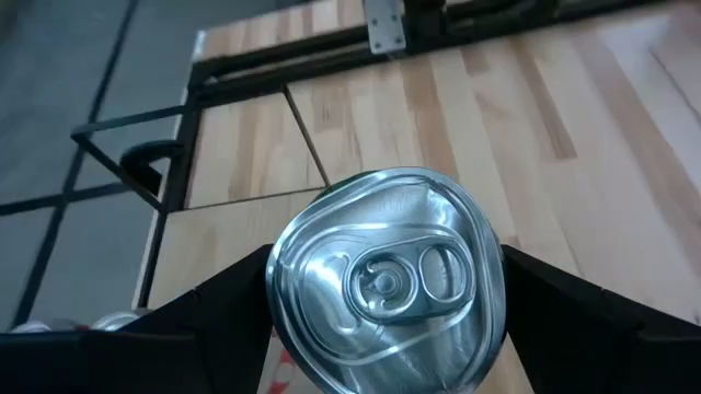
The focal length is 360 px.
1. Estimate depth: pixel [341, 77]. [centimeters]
Approx. 57.3 cm.
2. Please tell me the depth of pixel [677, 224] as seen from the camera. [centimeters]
Approx. 35.8 cm.
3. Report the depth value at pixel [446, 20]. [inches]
Approx. 19.9 in.
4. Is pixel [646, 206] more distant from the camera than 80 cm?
Nope.
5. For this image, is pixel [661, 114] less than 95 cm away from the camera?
Yep.
